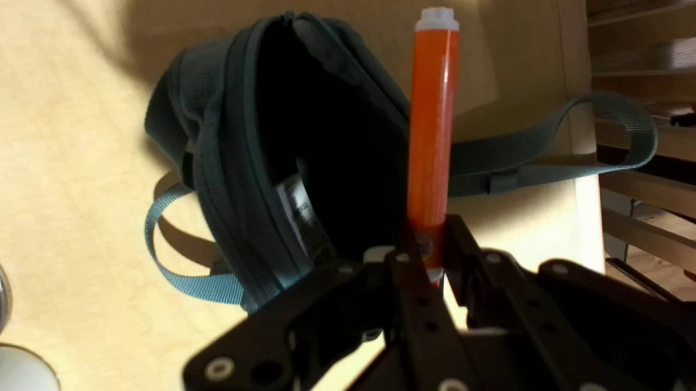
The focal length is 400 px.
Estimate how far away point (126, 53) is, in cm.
29.8
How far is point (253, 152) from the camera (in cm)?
17.1
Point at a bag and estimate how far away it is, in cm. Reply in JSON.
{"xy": [229, 163], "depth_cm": 17.5}
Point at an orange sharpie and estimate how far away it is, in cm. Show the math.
Pixel: (432, 130)
Endpoints: (409, 145), (450, 147)
Size in the image = √((450 − 409)² + (147 − 145)²) = 41 px
Physical size ≈ 1.5 cm
Depth = focal length × physical size ÷ size in the image = 400 × 1.5 ÷ 41 = 14.6 cm
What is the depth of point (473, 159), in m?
0.29
